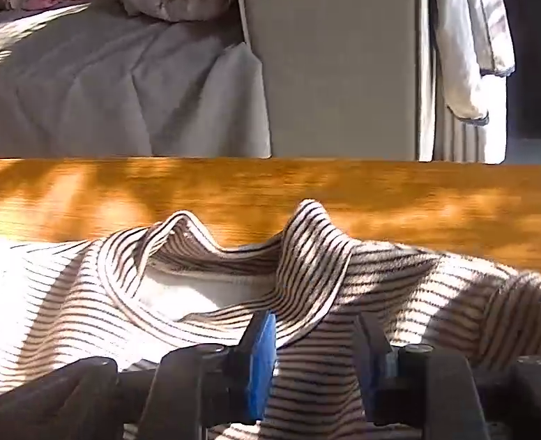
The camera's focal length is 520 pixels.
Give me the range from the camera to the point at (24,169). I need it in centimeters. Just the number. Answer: 37.7
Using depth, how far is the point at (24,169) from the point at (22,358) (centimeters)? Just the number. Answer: 22.4
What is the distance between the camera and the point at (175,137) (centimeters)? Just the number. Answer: 77.5
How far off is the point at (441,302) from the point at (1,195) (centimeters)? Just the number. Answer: 32.6
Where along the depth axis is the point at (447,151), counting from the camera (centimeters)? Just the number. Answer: 89.7
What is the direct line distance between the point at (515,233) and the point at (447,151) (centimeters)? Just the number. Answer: 69.3
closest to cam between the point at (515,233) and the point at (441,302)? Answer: point at (441,302)
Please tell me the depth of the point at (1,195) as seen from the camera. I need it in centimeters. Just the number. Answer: 35.1
